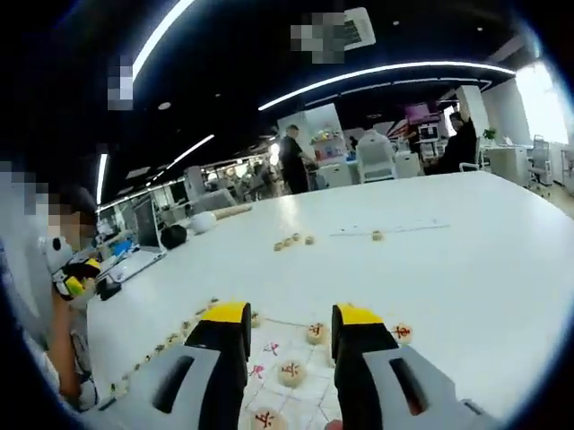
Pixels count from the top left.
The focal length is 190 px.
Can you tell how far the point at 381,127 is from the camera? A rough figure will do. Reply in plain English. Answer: Seen from the camera, the point at 381,127 lies at a depth of 4.36 metres.
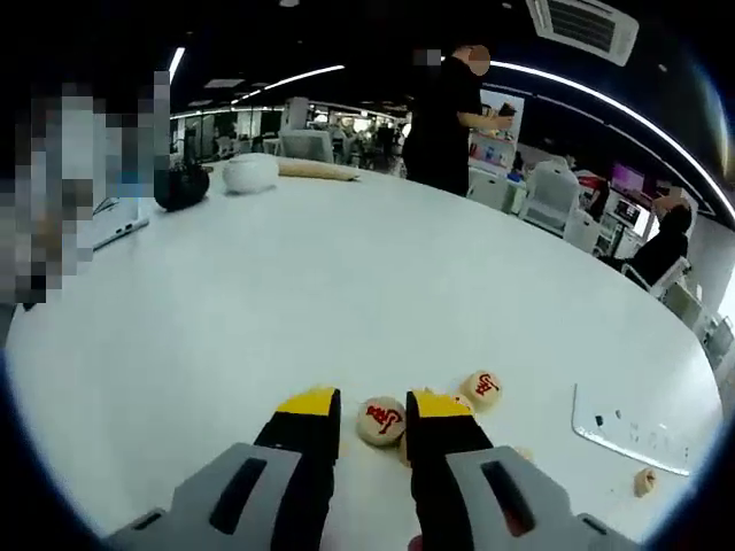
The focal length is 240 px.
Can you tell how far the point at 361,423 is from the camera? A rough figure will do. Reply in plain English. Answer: Seen from the camera, the point at 361,423 lies at a depth of 0.11 metres.
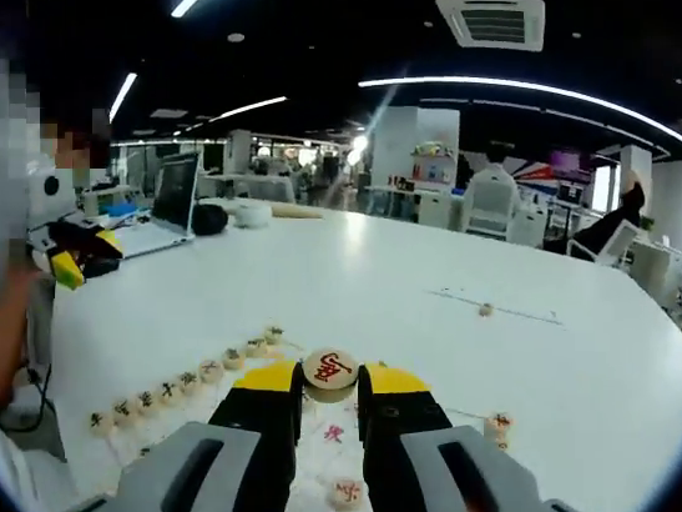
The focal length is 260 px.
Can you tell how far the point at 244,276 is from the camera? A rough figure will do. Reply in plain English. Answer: Seen from the camera, the point at 244,276 lies at a depth of 0.50 metres.
